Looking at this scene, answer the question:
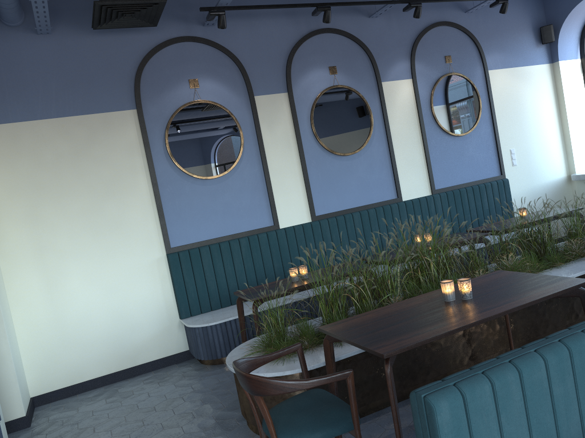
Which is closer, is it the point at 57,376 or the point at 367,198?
the point at 57,376

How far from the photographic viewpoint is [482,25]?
277 inches

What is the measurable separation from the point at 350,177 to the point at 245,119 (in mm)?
1465

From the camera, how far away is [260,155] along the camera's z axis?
5721 mm

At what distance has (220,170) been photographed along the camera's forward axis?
218 inches

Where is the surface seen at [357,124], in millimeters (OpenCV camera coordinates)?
(804, -1162, 6225)

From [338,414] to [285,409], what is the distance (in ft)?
0.98

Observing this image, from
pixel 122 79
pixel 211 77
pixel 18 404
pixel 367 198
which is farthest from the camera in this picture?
pixel 367 198

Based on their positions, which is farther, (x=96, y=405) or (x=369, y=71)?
(x=369, y=71)

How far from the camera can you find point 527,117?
24.1ft

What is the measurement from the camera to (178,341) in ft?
17.5

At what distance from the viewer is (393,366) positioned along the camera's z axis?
3460 millimetres

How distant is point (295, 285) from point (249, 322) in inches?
36.6

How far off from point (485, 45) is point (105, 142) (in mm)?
5252

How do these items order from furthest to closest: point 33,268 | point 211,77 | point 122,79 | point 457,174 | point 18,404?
point 457,174 → point 211,77 → point 122,79 → point 33,268 → point 18,404

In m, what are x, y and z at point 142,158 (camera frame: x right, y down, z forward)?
(-1.55, -0.62, 5.22)

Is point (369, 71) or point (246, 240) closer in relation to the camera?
point (246, 240)

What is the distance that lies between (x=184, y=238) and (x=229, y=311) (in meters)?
0.90

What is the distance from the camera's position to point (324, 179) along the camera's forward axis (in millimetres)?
6044

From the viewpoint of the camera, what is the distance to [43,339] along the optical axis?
15.9 feet

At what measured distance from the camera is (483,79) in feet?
23.1

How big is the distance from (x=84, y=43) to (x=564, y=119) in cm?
664

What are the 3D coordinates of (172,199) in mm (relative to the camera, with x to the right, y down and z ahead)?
(-1267, -208, 5340)
